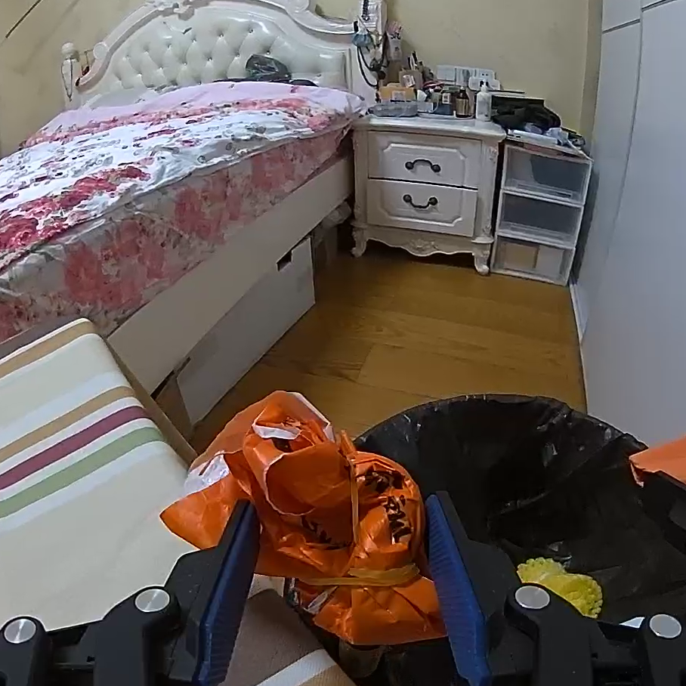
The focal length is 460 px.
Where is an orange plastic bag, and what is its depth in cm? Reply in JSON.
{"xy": [349, 548], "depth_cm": 11.0}
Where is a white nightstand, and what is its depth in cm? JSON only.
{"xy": [424, 172], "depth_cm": 147.7}
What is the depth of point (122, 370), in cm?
26.8
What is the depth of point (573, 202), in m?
1.398
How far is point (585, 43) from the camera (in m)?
1.258
